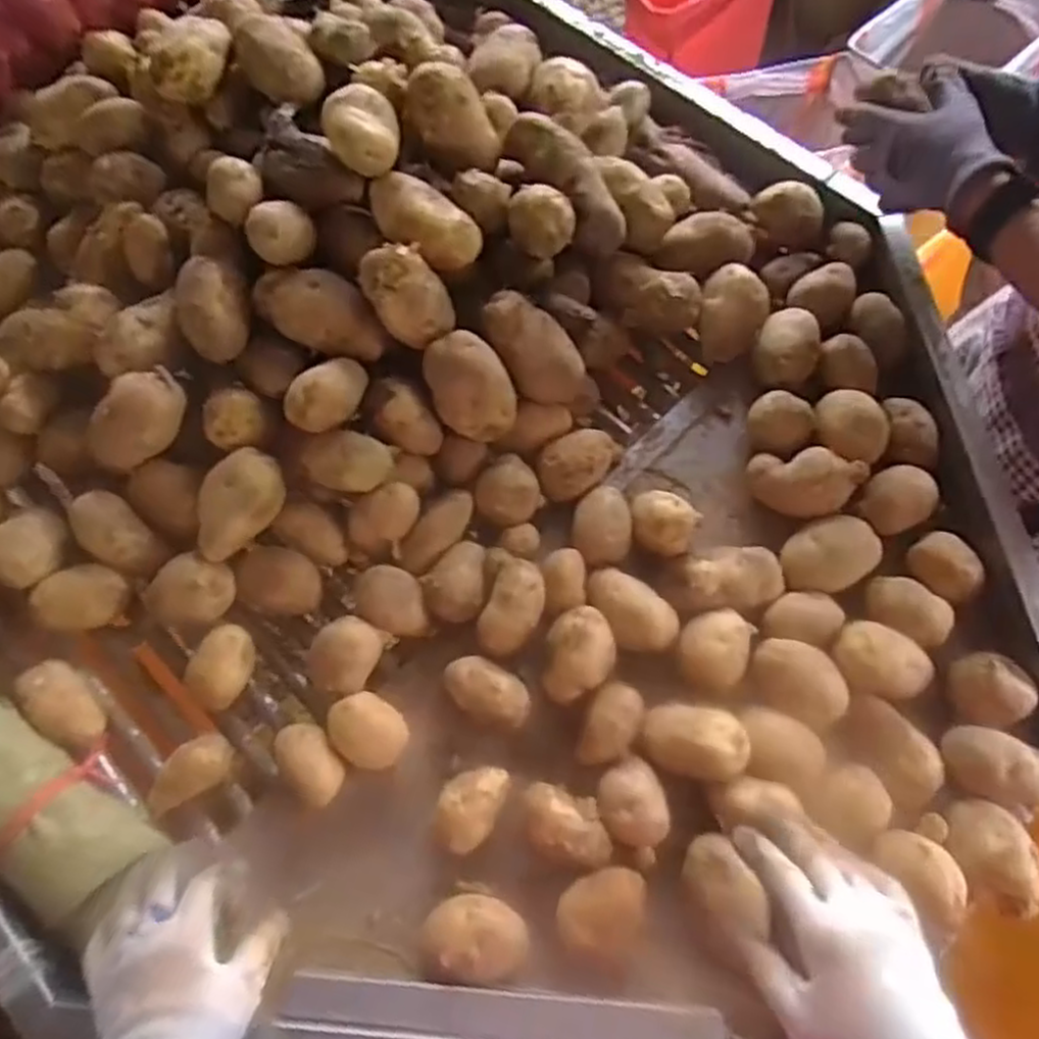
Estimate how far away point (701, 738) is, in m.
0.556
